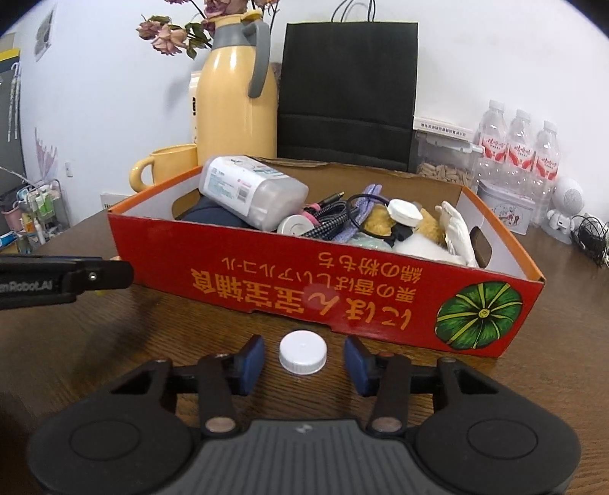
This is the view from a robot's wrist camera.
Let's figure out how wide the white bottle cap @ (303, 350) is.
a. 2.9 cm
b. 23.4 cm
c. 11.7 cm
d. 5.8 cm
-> a
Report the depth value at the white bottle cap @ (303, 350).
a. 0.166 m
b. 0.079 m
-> a
